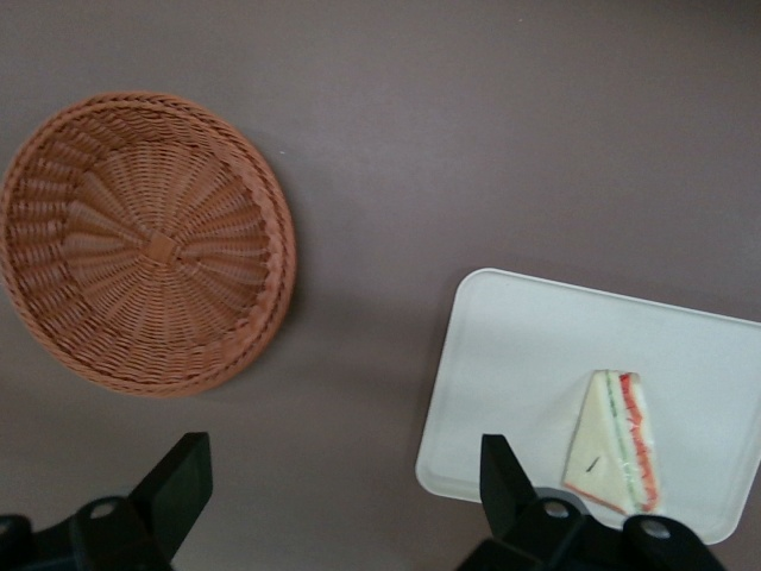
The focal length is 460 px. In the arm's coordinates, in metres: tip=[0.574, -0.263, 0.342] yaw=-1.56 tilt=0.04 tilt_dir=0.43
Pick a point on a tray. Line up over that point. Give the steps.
Tray: at (529, 338)
Going straight down, the gripper lands at: (376, 299)
Offset right in the picture ≈ 0.167 m
Offset up in the picture ≈ -0.045 m
Picture right, in the arm's axes = (cos(yaw), sin(yaw)) = (cos(-1.56), sin(-1.56)) = (0.011, -1.000)
Picture up, in the arm's axes = (-sin(yaw), cos(yaw)) = (1.000, 0.011)
Move = offset right · picture right + offset up · picture up = 0.167 · (0.011, -1.000) + (-0.045) · (1.000, 0.011) = (-0.043, -0.167) m
Goal = tip + move = (0.574, -0.263) + (-0.043, -0.167) = (0.531, -0.430) m
Length of the move = √((-0.043)² + (-0.167)²) = 0.172 m
Lined up to begin with (within 0.02 m)? 0.172 ≥ 0.02, so no
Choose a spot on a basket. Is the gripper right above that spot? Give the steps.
Basket: at (149, 244)
Going straight down, the gripper lands at: (376, 299)
Offset right in the picture ≈ -0.235 m
Offset up in the picture ≈ 0.064 m
Picture right, in the arm's axes = (cos(yaw), sin(yaw)) = (cos(-1.56), sin(-1.56)) = (0.011, -1.000)
Picture up, in the arm's axes = (-sin(yaw), cos(yaw)) = (1.000, 0.011)
Move = offset right · picture right + offset up · picture up = -0.235 · (0.011, -1.000) + 0.064 · (1.000, 0.011) = (0.061, 0.236) m
Goal = tip + move = (0.574, -0.263) + (0.061, 0.236) = (0.635, -0.027) m
Length of the move = √(0.061² + 0.236²) = 0.244 m
Lined up (within 0.02 m)? 0.244 ≥ 0.02, so no
